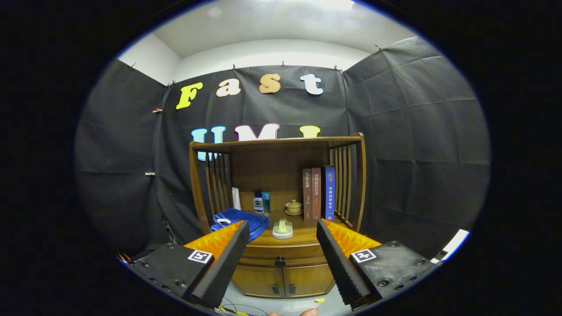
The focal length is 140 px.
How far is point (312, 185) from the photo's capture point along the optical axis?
57.3 cm

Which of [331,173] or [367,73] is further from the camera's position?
[367,73]

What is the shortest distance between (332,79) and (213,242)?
152.4 centimetres

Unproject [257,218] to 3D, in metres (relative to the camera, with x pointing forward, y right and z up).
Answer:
(0.520, -0.107, -0.245)

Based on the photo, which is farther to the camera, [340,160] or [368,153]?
[368,153]

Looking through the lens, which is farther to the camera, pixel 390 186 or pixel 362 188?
pixel 390 186

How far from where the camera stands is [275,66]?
1076 millimetres

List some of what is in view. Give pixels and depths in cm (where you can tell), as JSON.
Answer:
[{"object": "person", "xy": [309, 312]}, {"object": "wooden cabinet", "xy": [281, 272]}, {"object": "countertop", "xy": [303, 235], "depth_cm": 46.4}, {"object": "blue cloth", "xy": [238, 217], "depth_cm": 51.0}]

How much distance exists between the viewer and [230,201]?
673mm

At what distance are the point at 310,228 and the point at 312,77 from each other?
1.357 metres

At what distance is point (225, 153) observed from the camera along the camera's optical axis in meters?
0.663

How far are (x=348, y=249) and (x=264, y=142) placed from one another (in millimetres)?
359

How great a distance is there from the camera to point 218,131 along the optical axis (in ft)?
3.389

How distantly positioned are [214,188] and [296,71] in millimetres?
1303

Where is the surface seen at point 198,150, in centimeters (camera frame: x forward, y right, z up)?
(43.1, -29.7, 5.2)

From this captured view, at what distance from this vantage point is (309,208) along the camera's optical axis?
57.7 cm

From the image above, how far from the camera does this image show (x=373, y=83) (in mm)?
808

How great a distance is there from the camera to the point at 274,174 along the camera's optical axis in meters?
0.737
